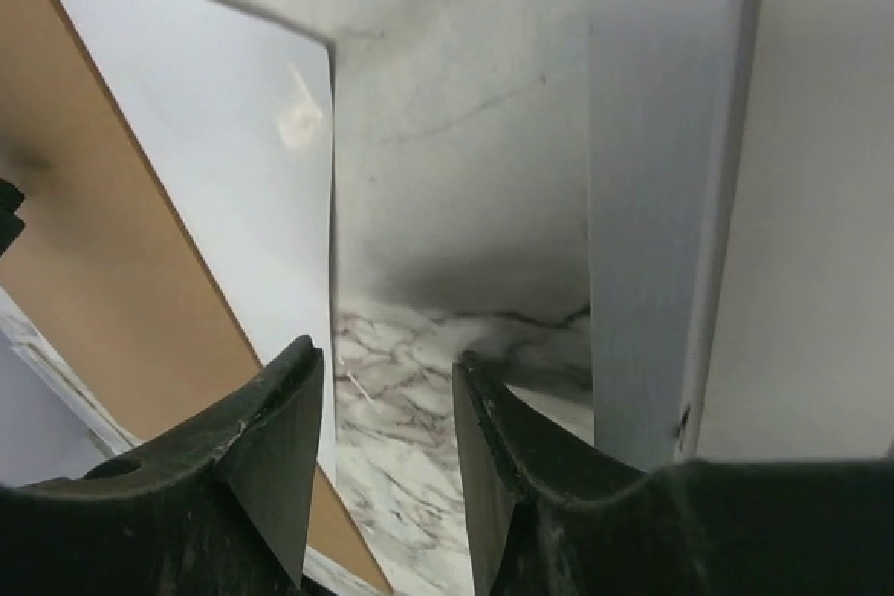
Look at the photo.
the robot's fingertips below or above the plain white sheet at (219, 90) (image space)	Below
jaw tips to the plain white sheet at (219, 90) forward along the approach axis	4.1 centimetres
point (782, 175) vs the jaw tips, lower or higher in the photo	Higher
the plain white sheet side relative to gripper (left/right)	Left
